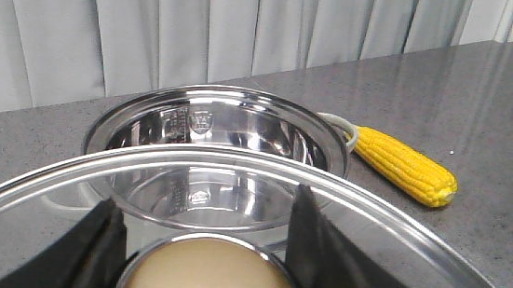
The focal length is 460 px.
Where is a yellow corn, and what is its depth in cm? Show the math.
Location: (425, 179)
Edge pixels: (393, 182), (413, 149)
Size in pixels = √((413 − 393)² + (182 − 149)²) = 39 px
Real size ≈ 4.8 cm
Distance from the camera = focal length × real size / size in pixels = 460 × 4.8 / 39 = 56.6 cm
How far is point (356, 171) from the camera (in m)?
0.62
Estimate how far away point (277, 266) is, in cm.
10.3
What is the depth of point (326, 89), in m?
0.84
